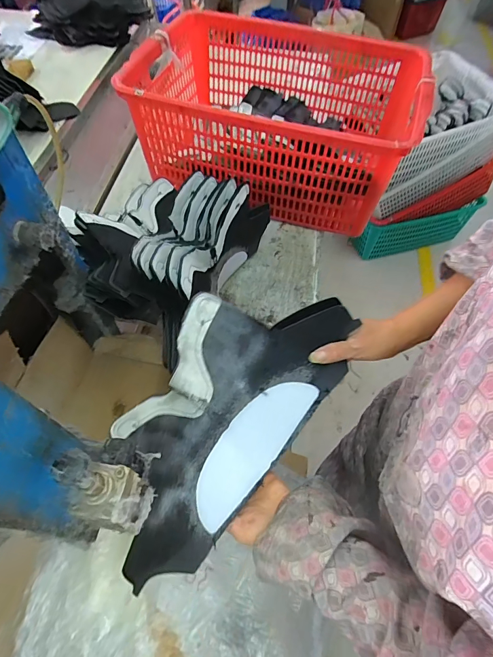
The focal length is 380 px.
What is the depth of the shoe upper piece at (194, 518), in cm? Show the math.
Opposite edges: (336, 298), (124, 577)
Physical size ≈ 41.7 cm
Apparent size = √((336 - 124)² + (577 - 298)²) = 350 px
Distance from the camera = focal length · physical size / apparent size = 380 · 41.7 / 350 = 45.3 cm
